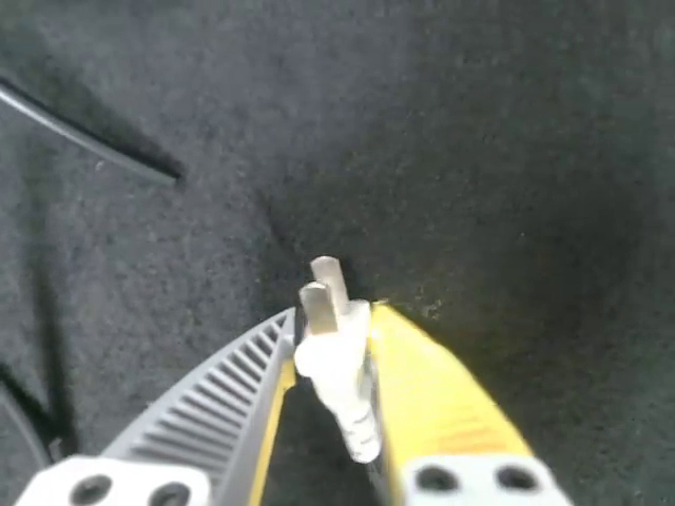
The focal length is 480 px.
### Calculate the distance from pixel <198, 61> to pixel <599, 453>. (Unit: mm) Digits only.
148

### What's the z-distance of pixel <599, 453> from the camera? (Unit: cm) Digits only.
13.6

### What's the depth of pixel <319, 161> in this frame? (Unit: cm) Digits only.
11.0

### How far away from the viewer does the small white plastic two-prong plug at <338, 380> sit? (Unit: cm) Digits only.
11.2

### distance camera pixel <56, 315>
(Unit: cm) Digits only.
12.2

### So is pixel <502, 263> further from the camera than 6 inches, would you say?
No.

